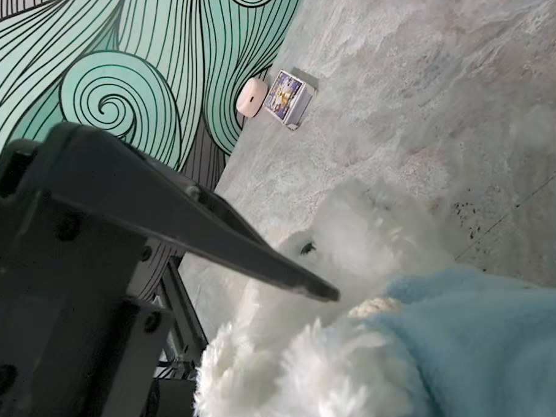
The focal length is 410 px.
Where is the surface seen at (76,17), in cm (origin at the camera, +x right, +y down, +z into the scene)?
(-27.3, -25.1, 61.3)

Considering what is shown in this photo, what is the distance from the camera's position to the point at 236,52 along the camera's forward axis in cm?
70.4

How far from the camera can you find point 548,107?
25.8cm

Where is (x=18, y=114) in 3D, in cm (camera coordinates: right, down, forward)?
(-34.8, -12.3, 62.8)

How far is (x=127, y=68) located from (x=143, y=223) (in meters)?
0.609

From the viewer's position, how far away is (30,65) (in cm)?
61.3

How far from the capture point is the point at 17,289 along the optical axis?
0.396 ft

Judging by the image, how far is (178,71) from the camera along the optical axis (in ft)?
2.252

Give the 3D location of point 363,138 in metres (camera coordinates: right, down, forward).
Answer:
(0.092, -0.069, 0.423)

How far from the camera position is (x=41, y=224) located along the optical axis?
122mm

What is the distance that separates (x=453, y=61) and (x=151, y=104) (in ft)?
1.617

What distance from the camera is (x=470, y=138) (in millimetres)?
307

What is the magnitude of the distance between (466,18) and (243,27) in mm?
434

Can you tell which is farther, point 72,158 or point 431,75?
point 431,75

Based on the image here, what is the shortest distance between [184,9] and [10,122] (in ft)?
0.931

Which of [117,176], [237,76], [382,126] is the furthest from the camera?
[237,76]

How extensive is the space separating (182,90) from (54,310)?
0.611m

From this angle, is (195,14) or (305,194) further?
(195,14)

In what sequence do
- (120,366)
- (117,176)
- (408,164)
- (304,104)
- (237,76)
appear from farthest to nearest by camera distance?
(237,76)
(304,104)
(408,164)
(120,366)
(117,176)

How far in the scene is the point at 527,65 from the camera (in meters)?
0.281

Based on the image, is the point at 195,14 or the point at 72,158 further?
the point at 195,14

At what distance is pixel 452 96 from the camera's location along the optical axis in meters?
0.334

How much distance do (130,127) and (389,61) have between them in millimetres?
438
